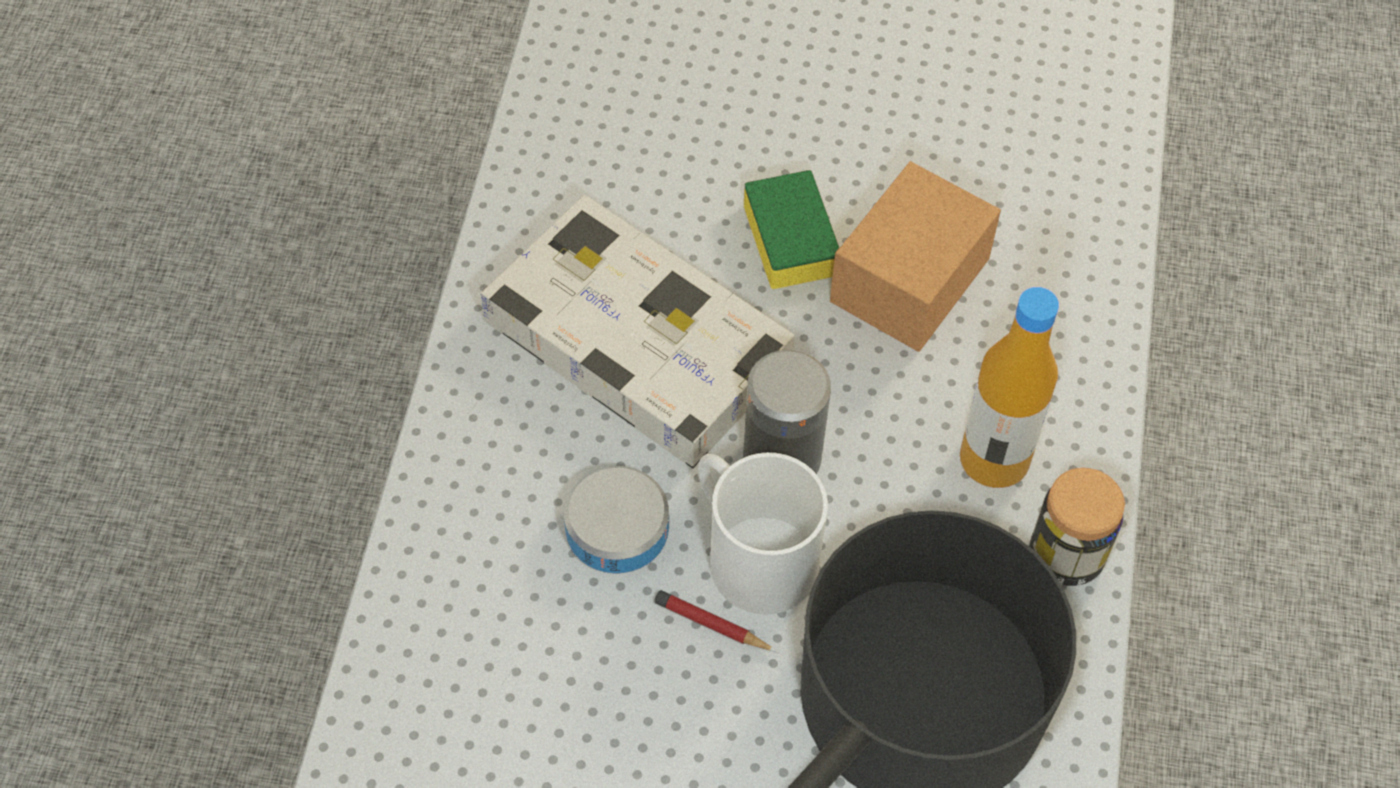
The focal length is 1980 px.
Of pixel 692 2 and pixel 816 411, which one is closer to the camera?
pixel 816 411

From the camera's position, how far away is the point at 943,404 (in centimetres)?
169.2

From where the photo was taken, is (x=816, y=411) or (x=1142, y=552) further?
(x=1142, y=552)

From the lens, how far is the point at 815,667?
1.44 metres

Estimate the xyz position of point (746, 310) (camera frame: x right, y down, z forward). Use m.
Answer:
(0.040, -0.071, 1.686)

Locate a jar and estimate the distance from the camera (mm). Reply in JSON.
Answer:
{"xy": [1079, 525], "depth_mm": 1527}

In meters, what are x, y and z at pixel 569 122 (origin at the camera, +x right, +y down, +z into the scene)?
(-0.122, -0.253, 1.847)

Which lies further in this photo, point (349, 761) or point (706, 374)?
point (706, 374)

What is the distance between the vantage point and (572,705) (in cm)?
154.5

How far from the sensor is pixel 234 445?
250.2 cm

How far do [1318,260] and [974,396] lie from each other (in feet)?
4.14

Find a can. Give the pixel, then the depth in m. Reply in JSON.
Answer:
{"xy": [616, 519], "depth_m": 1.591}

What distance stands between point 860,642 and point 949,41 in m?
0.64

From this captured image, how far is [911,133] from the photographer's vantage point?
1.84 metres

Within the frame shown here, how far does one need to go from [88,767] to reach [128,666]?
128 mm

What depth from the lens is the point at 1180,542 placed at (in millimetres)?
2448

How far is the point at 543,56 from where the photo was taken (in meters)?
1.89

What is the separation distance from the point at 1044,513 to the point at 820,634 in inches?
7.91

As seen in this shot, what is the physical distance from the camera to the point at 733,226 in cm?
178.7
